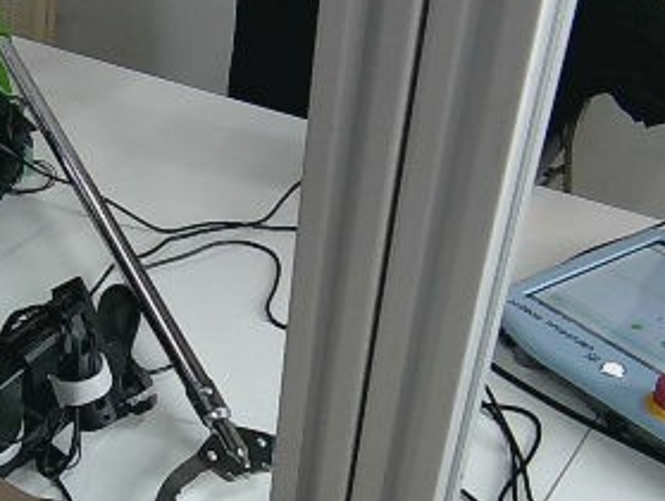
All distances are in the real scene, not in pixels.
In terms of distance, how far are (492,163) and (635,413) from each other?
20.15 inches

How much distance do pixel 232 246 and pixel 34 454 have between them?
1.102 feet

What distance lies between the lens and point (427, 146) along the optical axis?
0.32 m

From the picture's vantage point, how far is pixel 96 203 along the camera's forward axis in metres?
0.91

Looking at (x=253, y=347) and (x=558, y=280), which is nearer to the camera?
(x=253, y=347)

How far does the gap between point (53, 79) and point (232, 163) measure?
0.29 metres

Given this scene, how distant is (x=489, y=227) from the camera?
0.32m

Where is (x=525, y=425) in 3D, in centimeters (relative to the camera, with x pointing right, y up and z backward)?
(13.6, -12.5, -80.3)

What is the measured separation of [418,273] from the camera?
335mm

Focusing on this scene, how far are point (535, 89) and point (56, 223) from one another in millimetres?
744

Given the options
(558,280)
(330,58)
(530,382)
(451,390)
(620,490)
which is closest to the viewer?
(330,58)

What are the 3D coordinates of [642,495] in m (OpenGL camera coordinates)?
(0.203, -0.162, -0.751)

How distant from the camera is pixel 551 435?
79.6 cm

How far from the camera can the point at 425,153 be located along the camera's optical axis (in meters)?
0.32

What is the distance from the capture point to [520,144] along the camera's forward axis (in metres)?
0.31

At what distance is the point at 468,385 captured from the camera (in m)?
0.35

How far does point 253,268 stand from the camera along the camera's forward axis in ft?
3.12

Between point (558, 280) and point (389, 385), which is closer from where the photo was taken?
point (389, 385)

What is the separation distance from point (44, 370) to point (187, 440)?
0.457 feet

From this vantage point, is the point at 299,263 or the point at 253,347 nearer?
the point at 299,263

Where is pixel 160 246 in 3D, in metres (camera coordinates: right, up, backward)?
(-0.151, 0.004, -0.966)

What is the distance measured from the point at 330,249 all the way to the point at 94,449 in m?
0.42

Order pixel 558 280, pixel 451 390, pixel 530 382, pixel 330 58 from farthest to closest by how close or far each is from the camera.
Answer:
pixel 558 280, pixel 530 382, pixel 451 390, pixel 330 58
